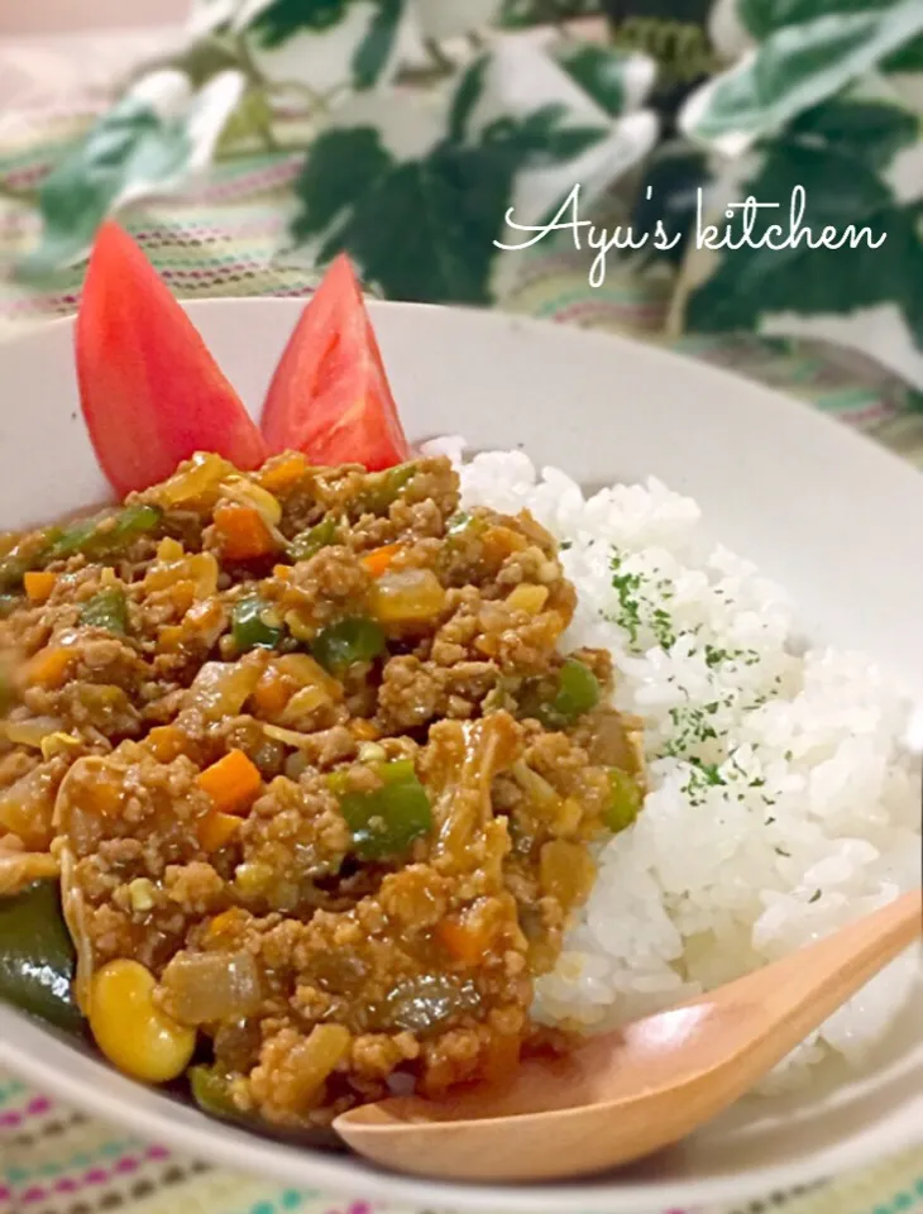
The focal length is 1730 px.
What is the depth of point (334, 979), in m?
0.280
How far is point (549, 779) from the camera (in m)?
0.302
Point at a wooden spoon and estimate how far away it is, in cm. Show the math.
Location: (632, 1072)
Edges: (369, 1158), (921, 931)
Span in the image = √((921 − 369)² + (1158 − 931)²) = 597 px
Physical span ≈ 9.1 cm
Distance = focal length × physical span ÷ span in the image = 1730 × 9.1 ÷ 597 = 26.4 cm
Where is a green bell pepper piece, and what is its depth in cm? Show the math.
Location: (103, 534)
Edges: (42, 554), (162, 515)
Span in the image = √((162 − 42)² + (554 − 515)²) = 126 px
Physical span ≈ 2.4 cm
Distance = focal length × physical span ÷ span in the image = 1730 × 2.4 ÷ 126 = 33.0 cm
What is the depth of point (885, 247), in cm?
30.4
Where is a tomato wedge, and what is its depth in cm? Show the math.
Location: (149, 376)
Edges: (96, 237), (185, 457)
Span in the image = √((185 − 96)² + (457 − 237)²) = 237 px
Physical span ≈ 4.8 cm
Distance = focal length × physical span ÷ span in the image = 1730 × 4.8 ÷ 237 = 35.0 cm
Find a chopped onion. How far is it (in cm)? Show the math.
Location: (211, 987)
Edges: (161, 989), (261, 985)
Span in the image = √((261 − 161)² + (989 − 985)²) = 100 px
Physical span ≈ 1.6 cm
Distance = focal length × physical span ÷ span in the image = 1730 × 1.6 ÷ 100 = 27.7 cm
